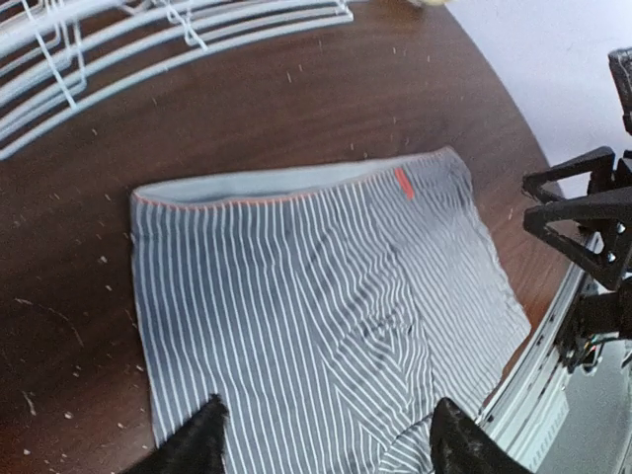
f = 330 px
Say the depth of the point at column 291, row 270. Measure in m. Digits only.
0.230
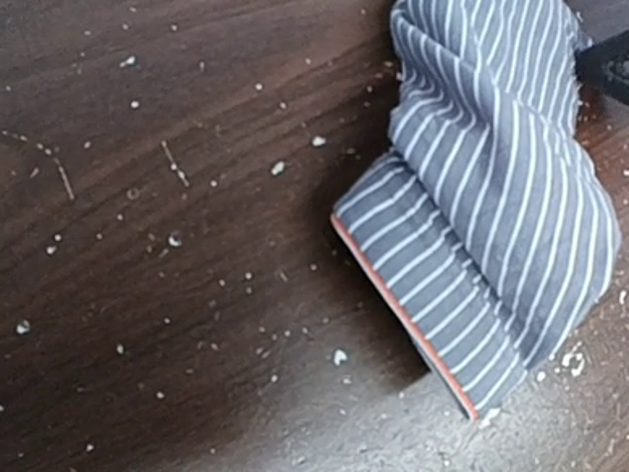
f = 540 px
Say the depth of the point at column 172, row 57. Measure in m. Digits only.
0.192
